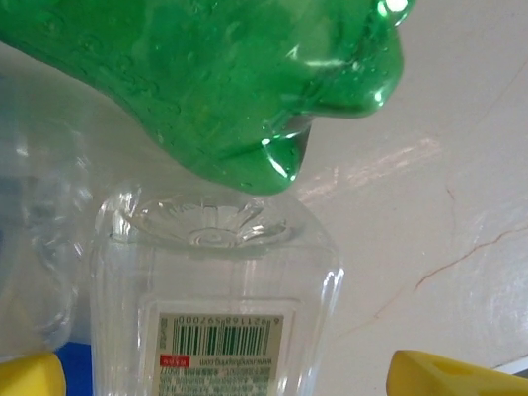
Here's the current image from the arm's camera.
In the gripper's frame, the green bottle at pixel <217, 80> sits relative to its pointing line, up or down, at 7 centimetres up.
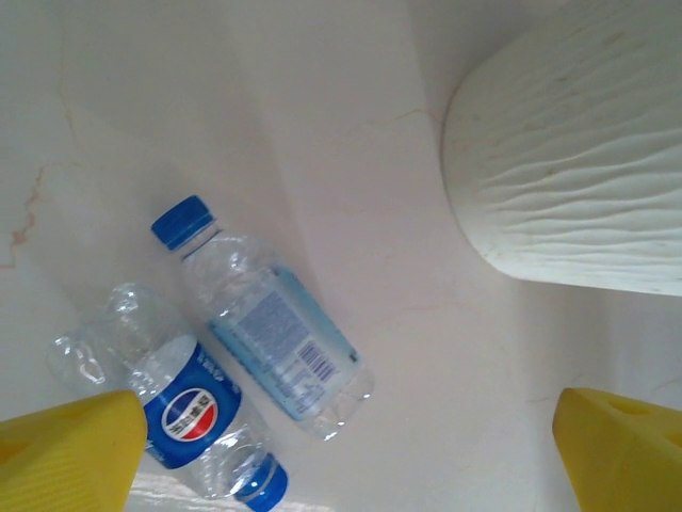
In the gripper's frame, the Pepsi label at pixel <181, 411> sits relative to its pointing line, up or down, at 9 centimetres down.
